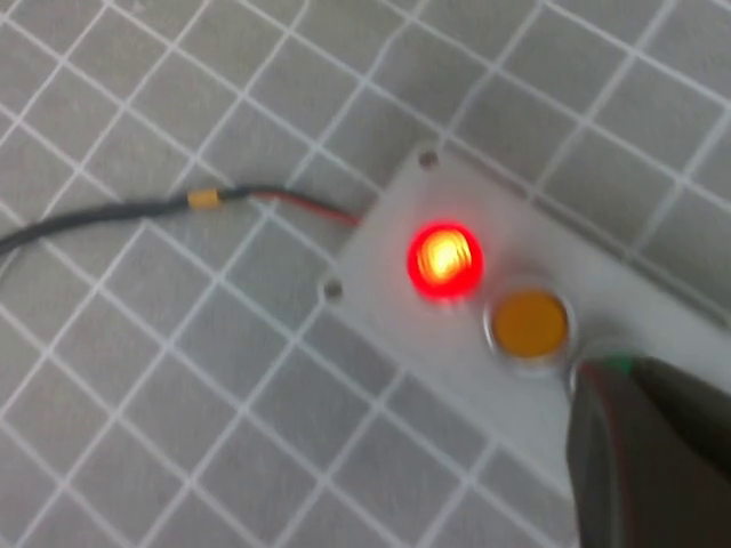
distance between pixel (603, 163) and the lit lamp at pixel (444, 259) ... 12 cm
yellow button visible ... true
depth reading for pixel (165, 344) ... 33 cm
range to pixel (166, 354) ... 33 cm
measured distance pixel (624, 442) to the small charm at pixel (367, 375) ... not in view
